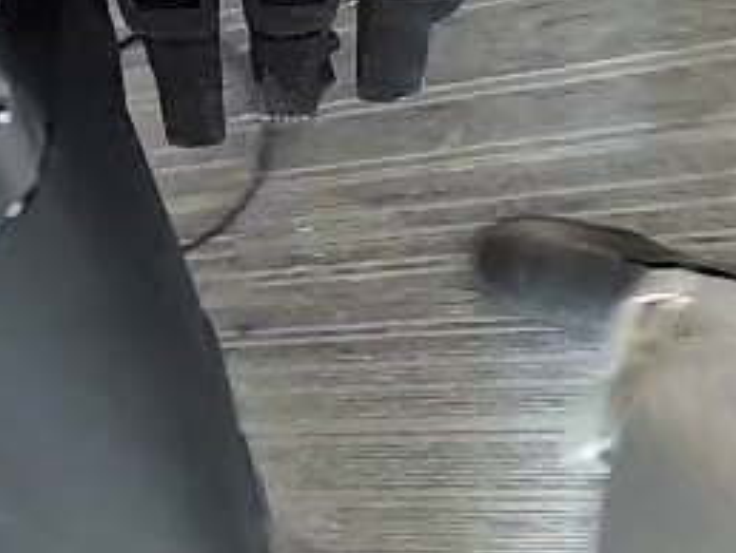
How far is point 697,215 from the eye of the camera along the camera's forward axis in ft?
2.02

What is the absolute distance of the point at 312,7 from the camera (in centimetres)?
10.3

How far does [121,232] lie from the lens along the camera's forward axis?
77mm

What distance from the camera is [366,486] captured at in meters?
0.68

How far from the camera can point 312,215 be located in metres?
0.64

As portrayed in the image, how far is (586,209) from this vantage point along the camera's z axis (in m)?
0.62

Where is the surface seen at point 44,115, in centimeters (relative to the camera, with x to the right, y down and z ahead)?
(-2.5, -1.3, 6.4)

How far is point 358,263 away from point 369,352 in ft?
0.22

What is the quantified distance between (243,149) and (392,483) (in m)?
0.27

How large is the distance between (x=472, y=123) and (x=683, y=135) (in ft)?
0.43

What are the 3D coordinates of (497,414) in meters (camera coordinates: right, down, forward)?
(0.087, 0.096, 0.653)

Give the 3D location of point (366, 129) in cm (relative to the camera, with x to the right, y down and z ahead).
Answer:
(-0.2, -10.4, 61.4)

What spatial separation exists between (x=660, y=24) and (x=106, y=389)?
1.883 ft

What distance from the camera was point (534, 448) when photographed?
654mm

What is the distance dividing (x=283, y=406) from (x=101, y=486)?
0.59 metres

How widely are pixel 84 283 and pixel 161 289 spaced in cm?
1.3

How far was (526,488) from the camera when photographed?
663mm

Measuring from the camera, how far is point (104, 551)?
8.7cm
